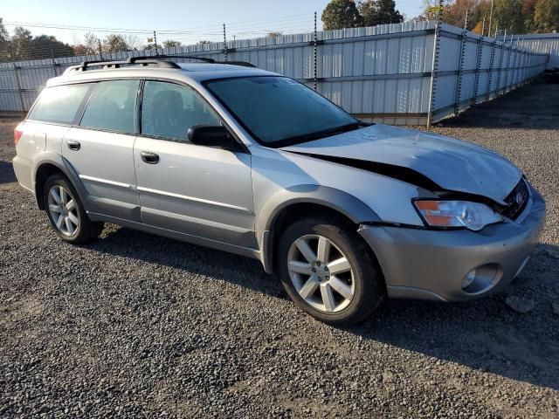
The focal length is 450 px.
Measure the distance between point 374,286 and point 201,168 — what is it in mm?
1557

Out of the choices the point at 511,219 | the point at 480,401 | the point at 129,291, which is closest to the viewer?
the point at 480,401

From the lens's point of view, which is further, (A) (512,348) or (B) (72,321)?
(B) (72,321)

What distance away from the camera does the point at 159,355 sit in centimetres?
289

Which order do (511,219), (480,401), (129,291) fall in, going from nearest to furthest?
(480,401) → (511,219) → (129,291)

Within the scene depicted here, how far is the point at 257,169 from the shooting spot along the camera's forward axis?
10.5 feet

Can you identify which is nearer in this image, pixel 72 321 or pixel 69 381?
pixel 69 381

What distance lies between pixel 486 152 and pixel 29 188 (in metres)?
4.68

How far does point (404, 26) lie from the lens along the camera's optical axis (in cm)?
1169

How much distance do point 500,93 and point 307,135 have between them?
24.5 m

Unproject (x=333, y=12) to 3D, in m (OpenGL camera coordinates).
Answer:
(6.56, 24.04, -55.47)

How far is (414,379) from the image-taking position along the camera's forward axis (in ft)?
8.54

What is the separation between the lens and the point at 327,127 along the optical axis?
12.6ft

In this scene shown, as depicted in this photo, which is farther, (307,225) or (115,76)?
(115,76)

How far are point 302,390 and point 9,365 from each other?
188cm

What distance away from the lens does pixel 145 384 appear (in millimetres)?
2635

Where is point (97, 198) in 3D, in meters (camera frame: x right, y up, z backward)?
(-1.73, 0.10, -4.32)

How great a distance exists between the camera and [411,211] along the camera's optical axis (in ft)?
8.78

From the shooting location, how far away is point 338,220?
2.97 metres

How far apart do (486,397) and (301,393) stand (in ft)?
3.23

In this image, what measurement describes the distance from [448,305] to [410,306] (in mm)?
272

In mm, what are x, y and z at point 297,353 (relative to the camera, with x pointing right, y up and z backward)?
(113, -910, -2877)

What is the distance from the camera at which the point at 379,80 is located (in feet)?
40.9
